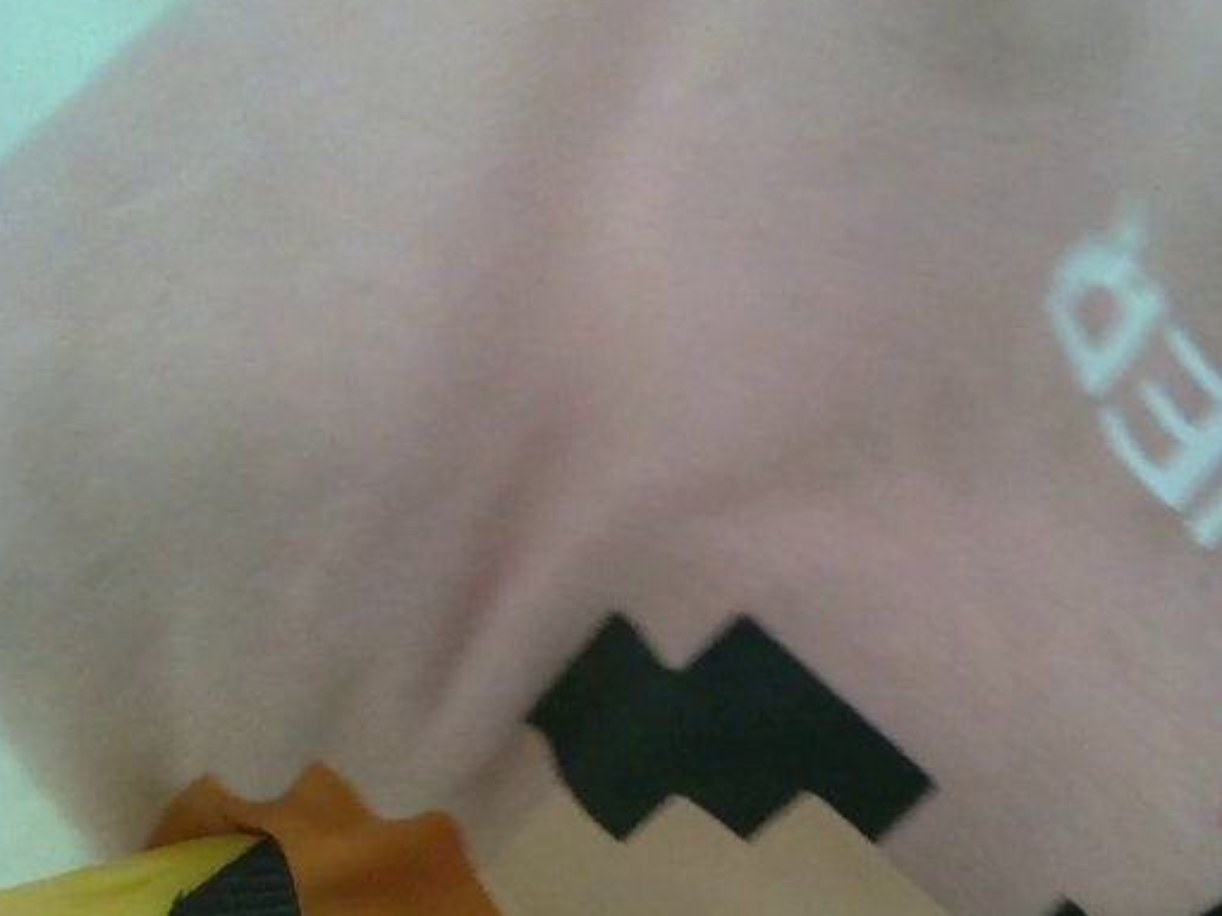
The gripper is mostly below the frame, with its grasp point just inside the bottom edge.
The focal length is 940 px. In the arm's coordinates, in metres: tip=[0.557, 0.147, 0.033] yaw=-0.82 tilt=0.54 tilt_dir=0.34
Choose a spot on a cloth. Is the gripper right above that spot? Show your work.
Cloth: pixel (835, 453)
Where the gripper would land: (736, 889)
Offset right in the picture ≈ 0.008 m
Offset up in the picture ≈ 0.043 m
Picture right, in the arm's axes = (cos(yaw), sin(yaw)) = (cos(-0.82), sin(-0.82)) = (0.682, -0.731)
Picture up, in the arm's axes = (-sin(yaw), cos(yaw)) = (0.731, 0.682)
Move = offset right × picture right + offset up × picture up = 0.008 × (0.682, -0.731) + 0.043 × (0.731, 0.682) = (0.037, 0.023) m
New position = tip + move = (0.557, 0.147) + (0.037, 0.023) = (0.594, 0.170) m
Length of the move = √(0.037² + 0.023²) = 0.044 m
Lined up (within 0.02 m)? 0.044 ≥ 0.02, so no
